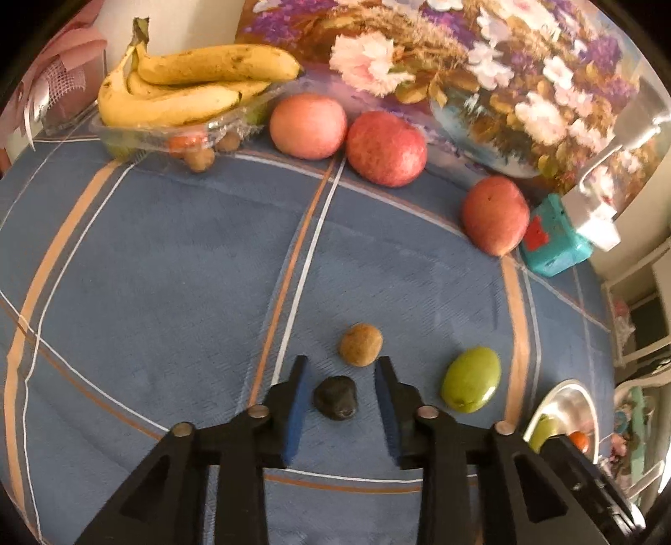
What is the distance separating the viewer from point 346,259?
179 mm

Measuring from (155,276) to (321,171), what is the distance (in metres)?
0.159

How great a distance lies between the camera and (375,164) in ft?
0.648

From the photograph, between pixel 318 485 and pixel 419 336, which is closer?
pixel 318 485

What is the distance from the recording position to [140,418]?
0.344ft

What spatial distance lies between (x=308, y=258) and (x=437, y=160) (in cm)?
20.1

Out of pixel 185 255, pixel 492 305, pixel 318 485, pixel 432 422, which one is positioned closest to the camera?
pixel 432 422

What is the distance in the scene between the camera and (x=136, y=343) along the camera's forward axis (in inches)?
4.72

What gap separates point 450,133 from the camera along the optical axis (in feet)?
0.718

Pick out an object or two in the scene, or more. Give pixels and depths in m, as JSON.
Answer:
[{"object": "small dark fruit", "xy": [336, 396], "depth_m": 0.130}, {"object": "green fruit", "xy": [471, 379], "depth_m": 0.141}, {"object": "brown fruit", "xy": [360, 343], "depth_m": 0.143}]

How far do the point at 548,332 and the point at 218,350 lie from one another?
311mm

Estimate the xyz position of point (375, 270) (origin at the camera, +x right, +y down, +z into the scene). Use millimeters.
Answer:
(26, -17, 182)

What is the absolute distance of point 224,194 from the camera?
174 mm

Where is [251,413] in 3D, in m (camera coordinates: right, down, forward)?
(-0.028, 0.038, 0.072)

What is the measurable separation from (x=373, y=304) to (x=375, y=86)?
21.6cm

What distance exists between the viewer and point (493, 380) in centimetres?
14.3

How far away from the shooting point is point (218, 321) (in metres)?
0.142

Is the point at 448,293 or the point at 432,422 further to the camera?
the point at 448,293
